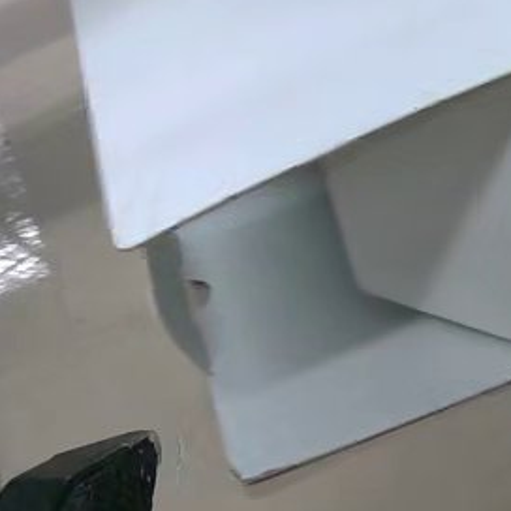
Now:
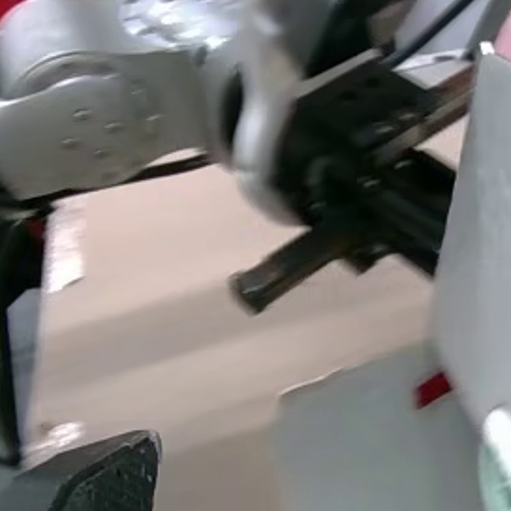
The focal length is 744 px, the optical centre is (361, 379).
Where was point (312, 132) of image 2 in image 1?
out of view
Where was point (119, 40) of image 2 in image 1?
out of view
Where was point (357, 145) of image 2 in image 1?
out of view
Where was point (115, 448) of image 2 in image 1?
on the gripper
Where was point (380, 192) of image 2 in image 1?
out of view
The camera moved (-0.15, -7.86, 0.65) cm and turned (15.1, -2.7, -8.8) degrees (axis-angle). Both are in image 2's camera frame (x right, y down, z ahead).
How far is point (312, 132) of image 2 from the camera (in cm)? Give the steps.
Match in image 1: out of view, so can't triangulate
Estimated depth ≈ 22.4 cm
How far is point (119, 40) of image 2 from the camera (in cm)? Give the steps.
Match in image 1: out of view, so can't triangulate
Estimated depth ≈ 24.7 cm
